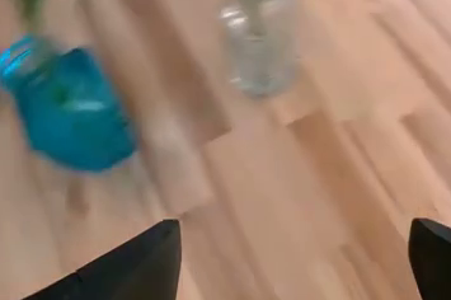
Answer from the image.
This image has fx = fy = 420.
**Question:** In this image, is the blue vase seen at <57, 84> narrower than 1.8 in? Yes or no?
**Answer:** No

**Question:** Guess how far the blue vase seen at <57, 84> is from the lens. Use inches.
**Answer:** 10.9 in

